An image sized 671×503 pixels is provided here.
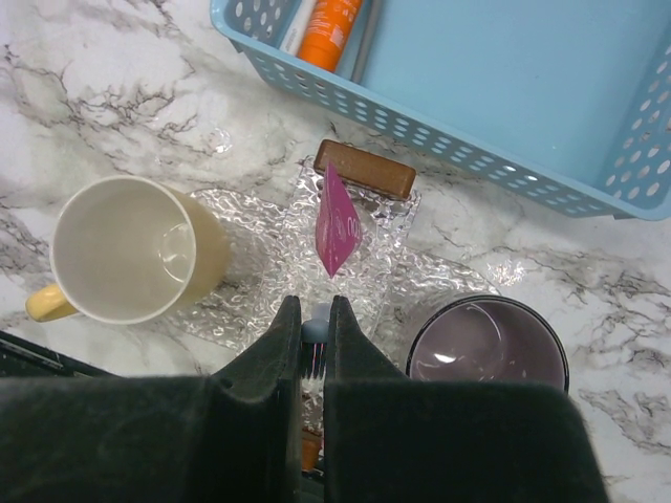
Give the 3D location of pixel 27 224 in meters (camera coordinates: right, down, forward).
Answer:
(-0.253, -0.024, 0.330)

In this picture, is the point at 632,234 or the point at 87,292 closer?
the point at 87,292

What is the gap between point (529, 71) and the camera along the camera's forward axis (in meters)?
0.311

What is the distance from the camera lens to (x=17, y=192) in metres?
0.331

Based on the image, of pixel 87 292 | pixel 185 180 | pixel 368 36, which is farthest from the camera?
pixel 185 180

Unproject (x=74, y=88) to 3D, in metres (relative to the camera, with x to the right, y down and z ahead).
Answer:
(-0.215, -0.135, 0.330)

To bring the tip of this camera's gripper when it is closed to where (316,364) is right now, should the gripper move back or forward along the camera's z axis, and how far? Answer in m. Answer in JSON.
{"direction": "back", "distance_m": 0.031}

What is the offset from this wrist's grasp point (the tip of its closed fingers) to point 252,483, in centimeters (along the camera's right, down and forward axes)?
(-0.6, 1.3, -9.1)

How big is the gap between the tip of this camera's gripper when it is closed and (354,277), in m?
0.107

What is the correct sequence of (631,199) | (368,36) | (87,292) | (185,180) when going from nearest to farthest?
1. (87,292)
2. (631,199)
3. (368,36)
4. (185,180)

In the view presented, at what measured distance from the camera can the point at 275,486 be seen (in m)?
0.070

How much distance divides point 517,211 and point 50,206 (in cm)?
37.1

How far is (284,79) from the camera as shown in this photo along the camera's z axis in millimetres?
288

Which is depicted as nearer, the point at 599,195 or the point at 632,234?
the point at 599,195

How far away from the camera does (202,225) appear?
0.759 feet

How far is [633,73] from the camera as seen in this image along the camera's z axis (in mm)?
308

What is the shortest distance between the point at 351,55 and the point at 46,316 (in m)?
0.272

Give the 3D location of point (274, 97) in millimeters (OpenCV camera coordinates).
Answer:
(-51, -123, 323)

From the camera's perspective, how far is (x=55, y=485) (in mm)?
29

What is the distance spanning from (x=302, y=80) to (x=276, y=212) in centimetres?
9.9

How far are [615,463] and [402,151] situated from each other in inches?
11.29

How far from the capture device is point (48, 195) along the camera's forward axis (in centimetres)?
33.0

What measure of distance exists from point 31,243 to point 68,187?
5.5 cm

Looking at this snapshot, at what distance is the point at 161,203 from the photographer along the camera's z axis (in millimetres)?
264

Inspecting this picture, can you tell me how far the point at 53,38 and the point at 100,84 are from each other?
5.5 cm

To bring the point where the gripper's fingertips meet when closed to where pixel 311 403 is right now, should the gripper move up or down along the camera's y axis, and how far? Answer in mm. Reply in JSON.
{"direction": "down", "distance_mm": 86}

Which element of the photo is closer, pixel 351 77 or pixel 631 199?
pixel 631 199
